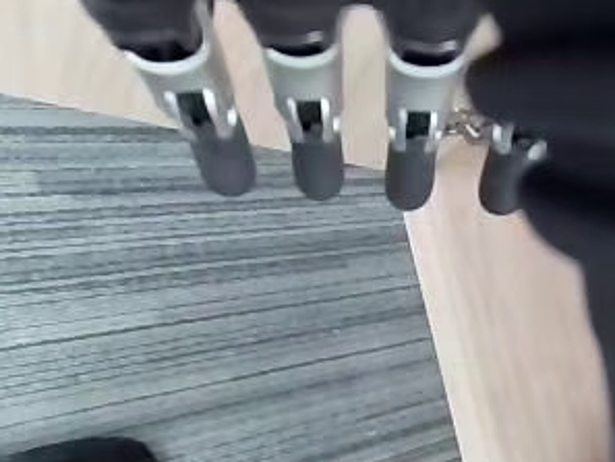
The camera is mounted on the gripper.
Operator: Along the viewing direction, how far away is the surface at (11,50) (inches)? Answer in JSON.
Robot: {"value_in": 19.3}
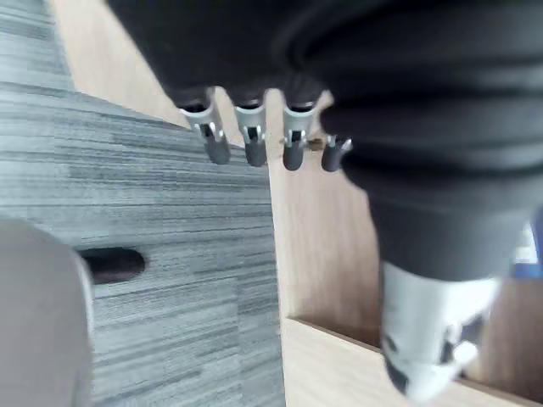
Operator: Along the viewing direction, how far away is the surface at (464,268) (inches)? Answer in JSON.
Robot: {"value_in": 3.4}
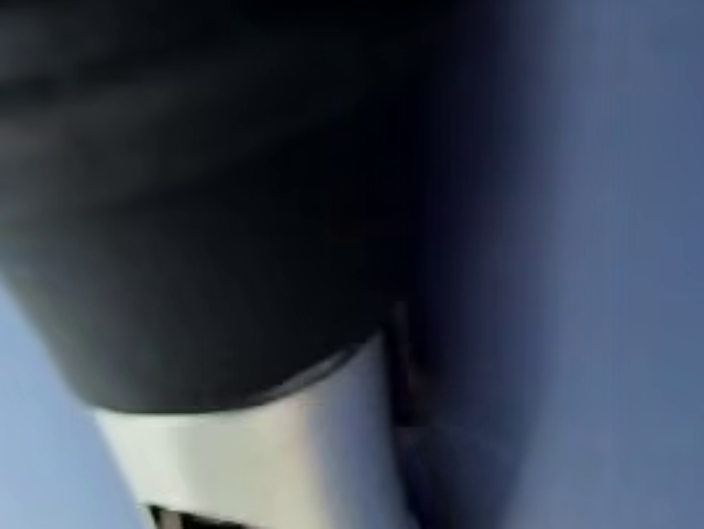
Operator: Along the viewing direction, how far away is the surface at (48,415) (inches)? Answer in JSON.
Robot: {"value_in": 5.1}
